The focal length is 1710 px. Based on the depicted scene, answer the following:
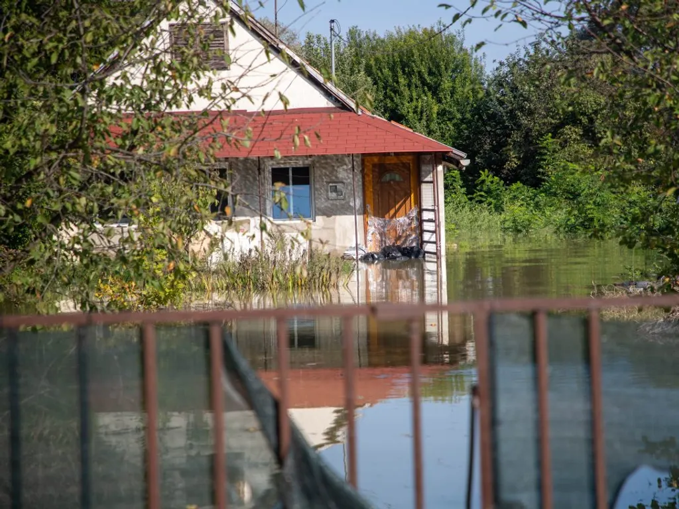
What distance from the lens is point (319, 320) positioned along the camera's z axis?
84.1 ft

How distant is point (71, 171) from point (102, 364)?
13.5 feet

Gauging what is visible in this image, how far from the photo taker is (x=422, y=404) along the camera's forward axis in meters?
15.8

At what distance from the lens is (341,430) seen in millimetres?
14289

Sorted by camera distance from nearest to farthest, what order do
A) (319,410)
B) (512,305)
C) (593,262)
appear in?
1. (512,305)
2. (319,410)
3. (593,262)

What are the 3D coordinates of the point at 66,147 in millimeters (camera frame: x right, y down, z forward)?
(-1831, -718, 11461)

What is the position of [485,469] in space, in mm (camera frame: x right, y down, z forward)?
(568, 836, 6637)

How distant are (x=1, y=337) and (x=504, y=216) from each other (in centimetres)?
5551

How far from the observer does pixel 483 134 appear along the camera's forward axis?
7756 cm

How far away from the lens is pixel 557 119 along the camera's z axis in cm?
7131

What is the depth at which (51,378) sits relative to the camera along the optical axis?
7133mm

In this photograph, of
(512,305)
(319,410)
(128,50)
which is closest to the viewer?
(512,305)

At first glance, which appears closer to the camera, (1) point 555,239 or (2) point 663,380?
(2) point 663,380

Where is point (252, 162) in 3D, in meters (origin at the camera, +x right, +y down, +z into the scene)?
(-2.27, -2.41, 44.84)

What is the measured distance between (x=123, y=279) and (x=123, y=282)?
714cm

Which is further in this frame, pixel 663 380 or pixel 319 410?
pixel 319 410

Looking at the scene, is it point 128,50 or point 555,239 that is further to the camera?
point 555,239

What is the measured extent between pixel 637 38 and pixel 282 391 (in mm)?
6227

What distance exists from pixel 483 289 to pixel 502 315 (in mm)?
23117

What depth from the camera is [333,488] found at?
7.37 meters

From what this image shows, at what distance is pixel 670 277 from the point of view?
12992 millimetres

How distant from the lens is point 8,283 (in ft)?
43.5

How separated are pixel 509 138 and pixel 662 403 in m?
67.7
